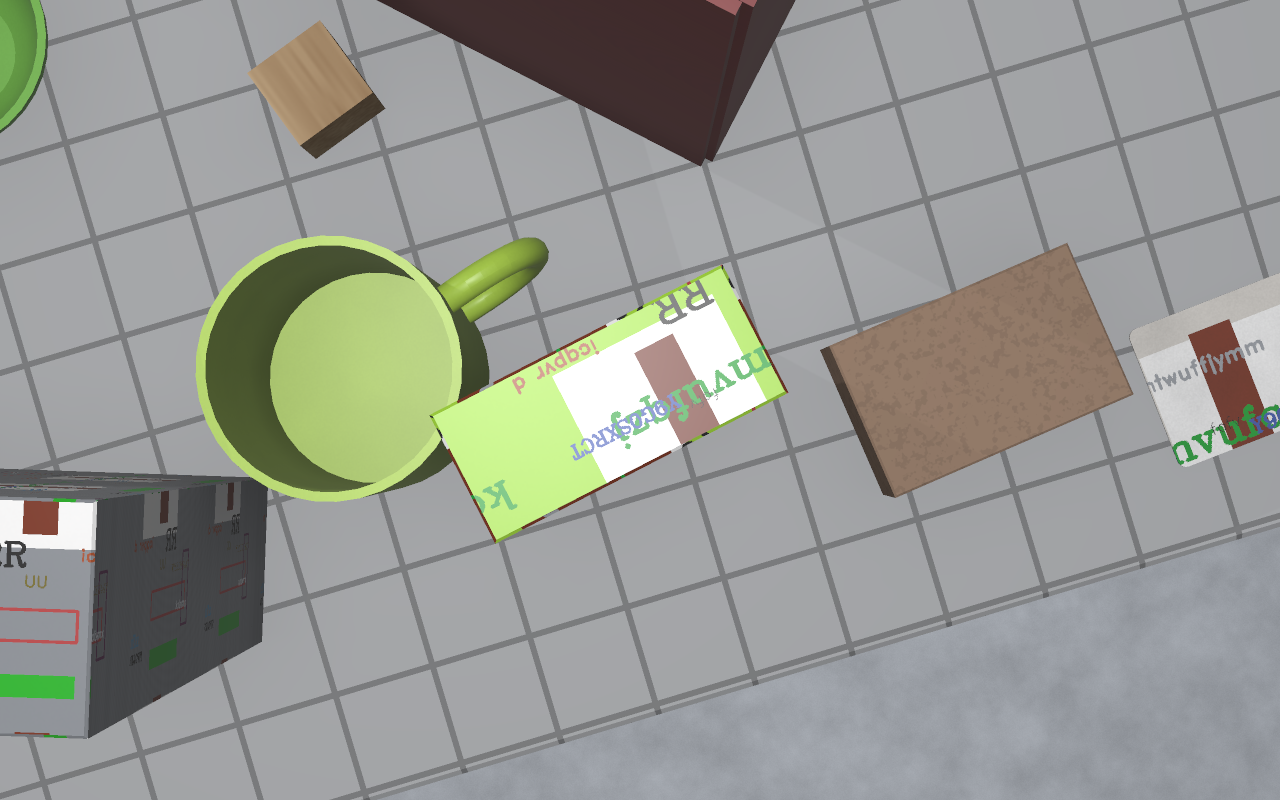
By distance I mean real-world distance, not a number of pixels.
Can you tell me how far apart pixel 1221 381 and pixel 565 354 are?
0.30 metres

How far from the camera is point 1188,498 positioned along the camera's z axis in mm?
663

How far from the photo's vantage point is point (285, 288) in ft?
2.03

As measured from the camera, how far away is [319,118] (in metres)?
0.63

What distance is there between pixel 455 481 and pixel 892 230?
18.5cm

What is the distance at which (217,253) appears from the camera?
0.67 metres

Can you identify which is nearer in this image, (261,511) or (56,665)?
(56,665)

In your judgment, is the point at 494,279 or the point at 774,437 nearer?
the point at 494,279

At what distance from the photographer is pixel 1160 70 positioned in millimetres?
666

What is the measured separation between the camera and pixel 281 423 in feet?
2.16

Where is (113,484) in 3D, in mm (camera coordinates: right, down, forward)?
(-161, 26, 553)

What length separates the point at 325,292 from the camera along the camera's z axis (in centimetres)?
66.0

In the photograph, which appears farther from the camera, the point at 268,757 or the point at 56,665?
the point at 268,757

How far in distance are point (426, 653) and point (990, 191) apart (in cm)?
26.8

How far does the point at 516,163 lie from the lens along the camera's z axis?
0.67 m

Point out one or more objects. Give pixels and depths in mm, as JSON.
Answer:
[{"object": "box", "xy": [976, 372], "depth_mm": 630}, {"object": "block", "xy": [316, 90], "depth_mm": 634}]

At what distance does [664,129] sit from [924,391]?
128 mm

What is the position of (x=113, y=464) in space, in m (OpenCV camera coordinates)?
(-0.193, 0.024, 0.663)
